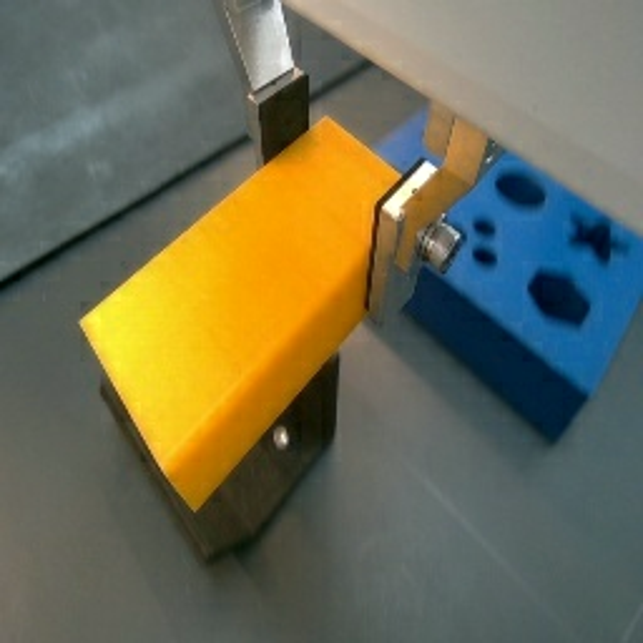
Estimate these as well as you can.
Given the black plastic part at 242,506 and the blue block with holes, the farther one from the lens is the blue block with holes.
